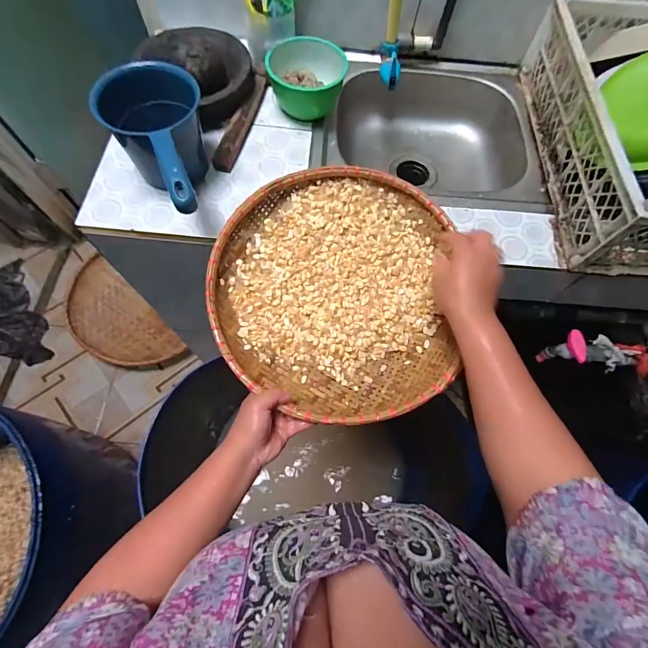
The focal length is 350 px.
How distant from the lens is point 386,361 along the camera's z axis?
497 mm

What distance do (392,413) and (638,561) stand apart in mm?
237

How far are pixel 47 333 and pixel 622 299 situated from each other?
69.97 inches

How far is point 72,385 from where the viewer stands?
4.279ft

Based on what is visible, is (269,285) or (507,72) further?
(507,72)

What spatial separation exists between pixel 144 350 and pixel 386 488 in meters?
1.061

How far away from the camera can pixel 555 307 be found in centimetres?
73.2

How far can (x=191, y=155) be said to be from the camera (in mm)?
557

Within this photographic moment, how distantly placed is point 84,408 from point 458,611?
1.421m

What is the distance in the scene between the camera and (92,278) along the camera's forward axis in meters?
1.411

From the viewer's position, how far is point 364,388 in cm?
48.1

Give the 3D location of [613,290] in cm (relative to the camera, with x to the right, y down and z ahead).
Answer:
(51.1, -6.0, 62.1)

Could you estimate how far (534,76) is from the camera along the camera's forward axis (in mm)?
703

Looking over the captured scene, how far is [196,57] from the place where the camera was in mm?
594

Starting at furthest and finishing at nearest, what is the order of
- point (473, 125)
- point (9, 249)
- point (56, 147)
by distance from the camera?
point (9, 249), point (56, 147), point (473, 125)

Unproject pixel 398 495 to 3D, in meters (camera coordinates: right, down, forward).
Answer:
(0.225, 0.520, 1.065)

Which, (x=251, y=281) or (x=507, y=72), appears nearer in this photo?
(x=251, y=281)

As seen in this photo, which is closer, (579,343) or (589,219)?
(589,219)

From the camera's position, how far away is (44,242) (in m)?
1.498

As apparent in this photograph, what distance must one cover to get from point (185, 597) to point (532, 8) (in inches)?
38.93

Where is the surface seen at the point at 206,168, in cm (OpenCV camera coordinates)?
(-19.2, -25.5, 57.7)

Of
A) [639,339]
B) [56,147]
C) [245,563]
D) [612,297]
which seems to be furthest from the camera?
[56,147]

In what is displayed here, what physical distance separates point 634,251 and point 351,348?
44.3 cm
